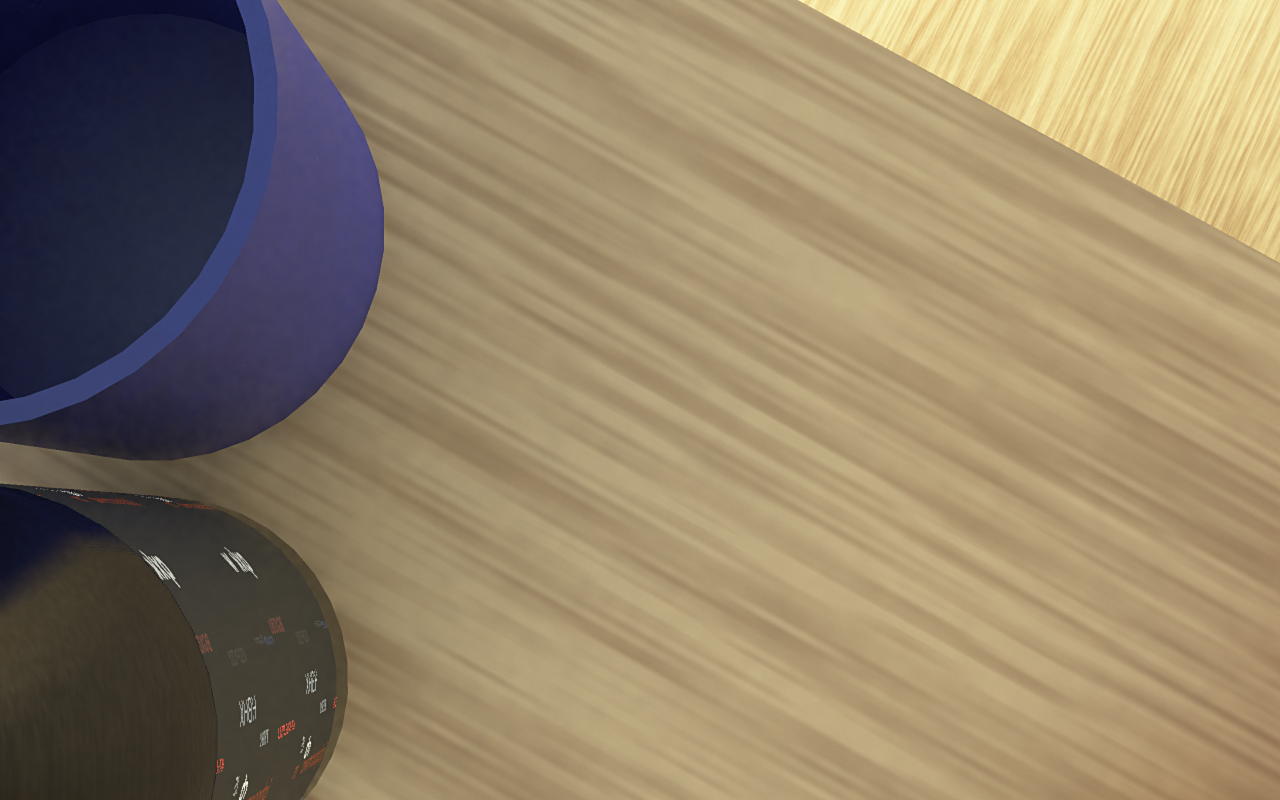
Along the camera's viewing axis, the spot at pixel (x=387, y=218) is 15 in out.
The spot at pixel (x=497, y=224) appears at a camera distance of 15 in.
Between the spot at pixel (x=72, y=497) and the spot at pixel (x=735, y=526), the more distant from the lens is the spot at pixel (x=735, y=526).
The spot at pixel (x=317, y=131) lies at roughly 12 in from the camera.
